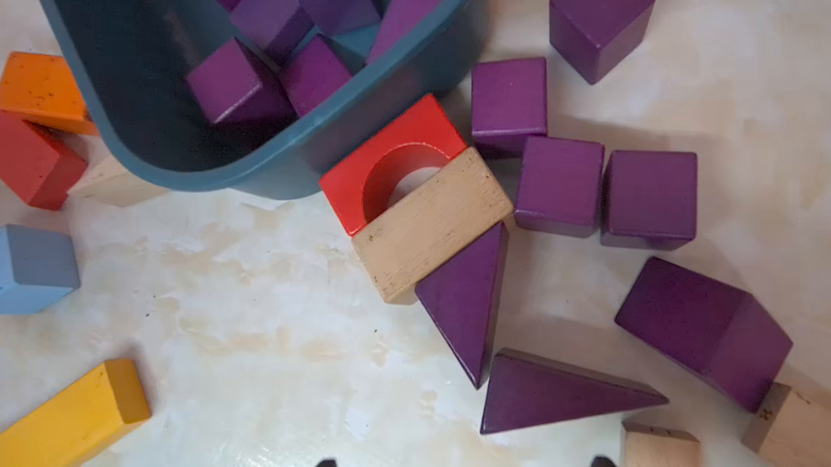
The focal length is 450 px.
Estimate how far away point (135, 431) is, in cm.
21.0
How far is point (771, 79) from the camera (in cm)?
18.7
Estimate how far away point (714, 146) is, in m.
0.186
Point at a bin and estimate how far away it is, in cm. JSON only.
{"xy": [229, 177], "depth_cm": 14.8}
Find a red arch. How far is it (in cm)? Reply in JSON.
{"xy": [391, 161], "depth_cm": 18.8}
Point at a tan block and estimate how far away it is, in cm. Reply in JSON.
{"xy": [432, 230], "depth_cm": 17.1}
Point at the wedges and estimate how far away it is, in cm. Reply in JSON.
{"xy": [466, 307], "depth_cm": 16.4}
